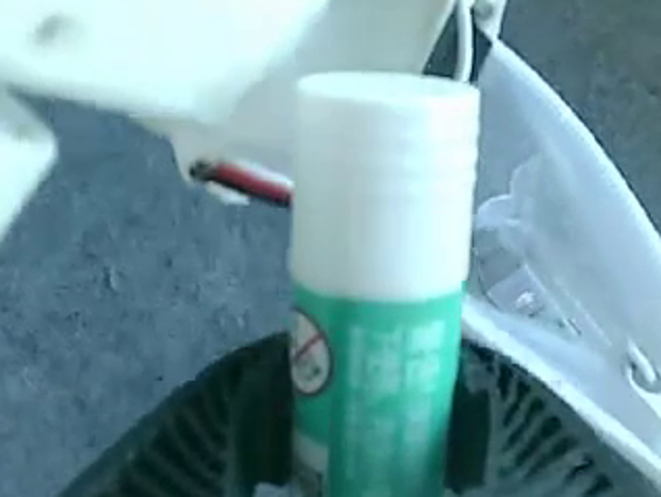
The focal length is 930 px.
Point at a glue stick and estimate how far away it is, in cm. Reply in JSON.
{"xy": [387, 140], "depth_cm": 10.2}
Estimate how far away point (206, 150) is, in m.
0.145
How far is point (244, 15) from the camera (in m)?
0.101
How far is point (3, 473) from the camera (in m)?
0.347
